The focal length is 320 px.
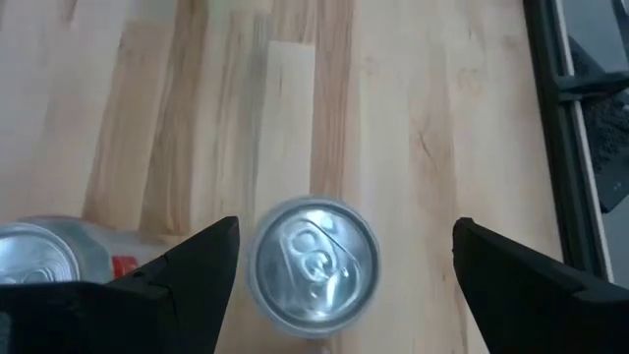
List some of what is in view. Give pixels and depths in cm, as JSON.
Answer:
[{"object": "upright can", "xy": [314, 253], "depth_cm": 12.4}]

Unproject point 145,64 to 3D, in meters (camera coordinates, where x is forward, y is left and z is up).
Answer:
(0.277, 0.152, 0.101)

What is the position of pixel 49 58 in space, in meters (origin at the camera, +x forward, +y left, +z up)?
(0.267, 0.229, 0.102)

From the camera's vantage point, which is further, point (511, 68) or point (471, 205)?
point (511, 68)

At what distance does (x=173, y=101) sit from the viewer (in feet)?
0.89

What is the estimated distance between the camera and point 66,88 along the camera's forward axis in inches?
10.35

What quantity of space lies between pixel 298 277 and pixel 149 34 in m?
0.28

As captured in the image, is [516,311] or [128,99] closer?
[516,311]

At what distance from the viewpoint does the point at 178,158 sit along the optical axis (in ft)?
0.85

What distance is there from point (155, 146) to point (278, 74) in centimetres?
12.4

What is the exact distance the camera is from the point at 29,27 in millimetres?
272

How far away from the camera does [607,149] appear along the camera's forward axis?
28.0 cm

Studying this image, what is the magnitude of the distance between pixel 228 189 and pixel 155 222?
61 mm

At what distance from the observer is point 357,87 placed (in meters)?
0.30

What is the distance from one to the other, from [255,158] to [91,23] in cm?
19.3

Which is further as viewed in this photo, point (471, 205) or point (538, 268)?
point (471, 205)

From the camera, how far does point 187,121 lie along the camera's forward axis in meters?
0.27

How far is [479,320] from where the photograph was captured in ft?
0.29
